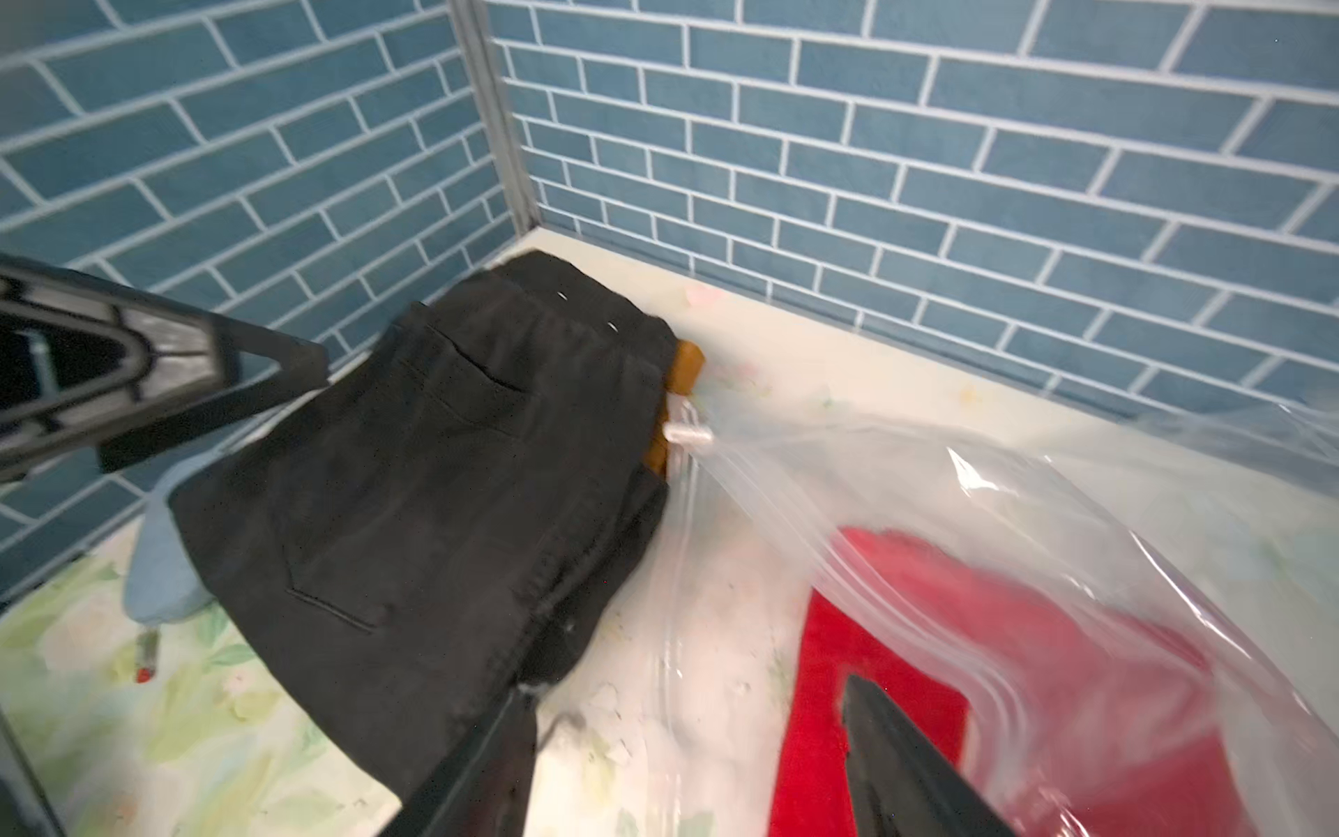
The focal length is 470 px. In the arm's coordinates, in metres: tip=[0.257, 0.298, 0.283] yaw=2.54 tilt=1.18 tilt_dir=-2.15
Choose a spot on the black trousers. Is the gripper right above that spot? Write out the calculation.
Black trousers: pixel (415, 542)
Where the gripper would land: (701, 818)
Error right in the image ≈ -0.160 m
Error up in the image ≈ 0.109 m
Image right, in the arm's axes = (cos(yaw), sin(yaw)) = (cos(2.54), sin(2.54)) = (-0.824, 0.566)
Image up, in the arm's axes = (-sin(yaw), cos(yaw)) = (-0.566, -0.824)
Move = error right * image right + error up * image up = -0.160 * (-0.824, 0.566) + 0.109 * (-0.566, -0.824) = (0.070, -0.180) m
Goal = tip + move = (0.257, 0.298) + (0.070, -0.180) = (0.327, 0.118) m
Distance to move = sqrt(0.070^2 + (-0.180)^2) = 0.193 m
Lined up (within 0.02 m)? 0.193 >= 0.02, so no
